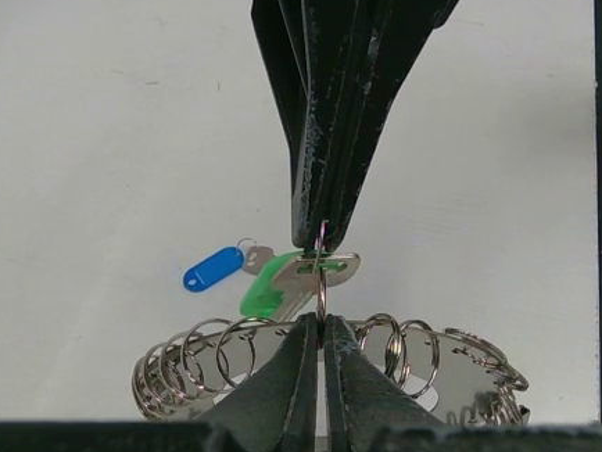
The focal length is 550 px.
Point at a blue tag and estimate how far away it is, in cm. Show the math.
Pixel: (226, 262)
Edges: (185, 286), (242, 251)
Size in pixels = sqrt((242 - 185)**2 + (286 - 251)**2) = 67 px
Physical size ~ 4.9 cm
Depth = focal length * physical size / size in pixels = 550 * 4.9 / 67 = 40.2 cm
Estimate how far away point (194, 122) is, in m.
0.496
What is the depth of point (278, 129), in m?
0.484
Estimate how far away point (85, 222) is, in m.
0.438
